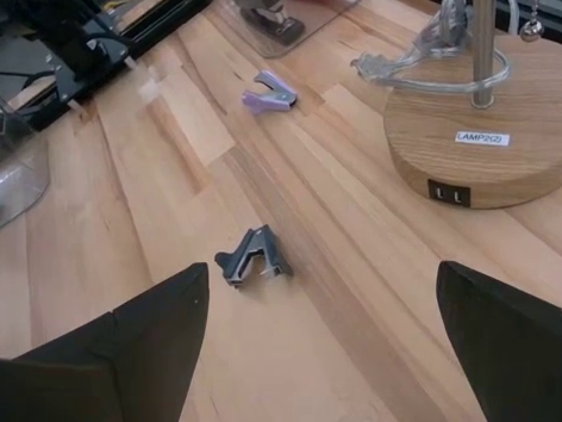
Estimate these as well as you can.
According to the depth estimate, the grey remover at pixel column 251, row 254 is 309 mm from the camera.
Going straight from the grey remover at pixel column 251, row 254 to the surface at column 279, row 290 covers 36 mm.
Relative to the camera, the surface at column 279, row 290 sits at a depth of 298 mm.
